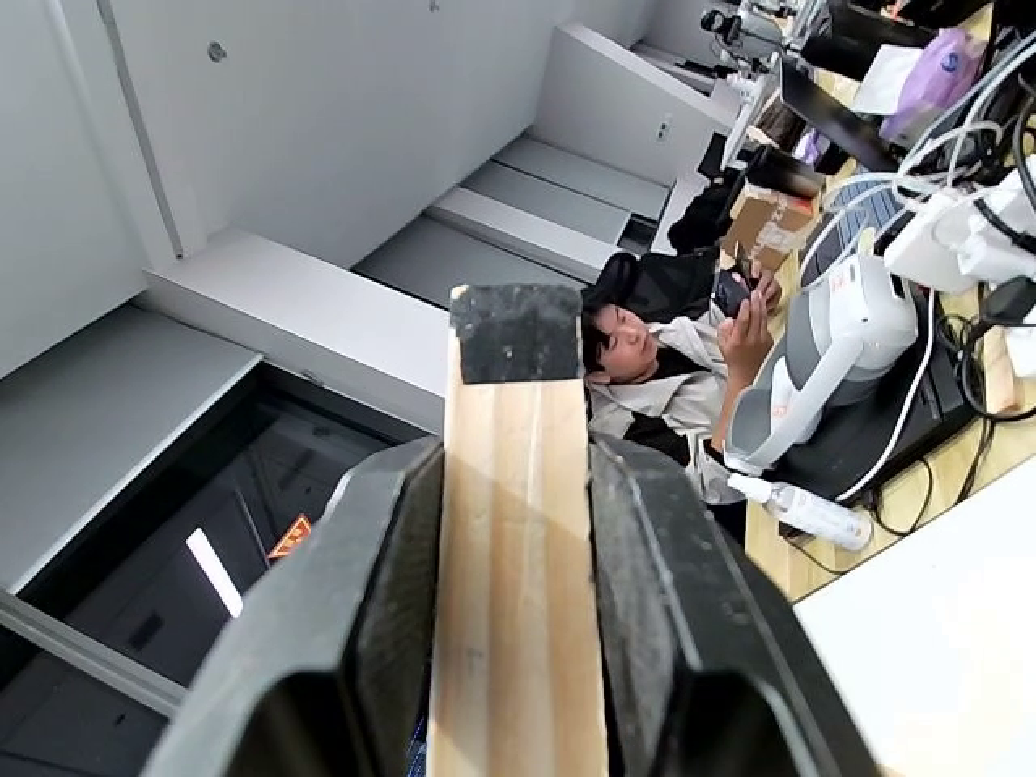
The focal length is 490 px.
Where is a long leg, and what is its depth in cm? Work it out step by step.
Location: (518, 646)
Opposite edges: (442, 530), (590, 530)
Size in the image = 590 - 442 = 148 px
Real size ~ 2.6 cm
Distance from the camera = focal length * real size / size in the image = 490 * 2.6 / 148 = 8.6 cm
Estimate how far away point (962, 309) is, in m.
0.487
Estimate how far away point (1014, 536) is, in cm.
34.0
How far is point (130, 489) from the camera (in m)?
1.566
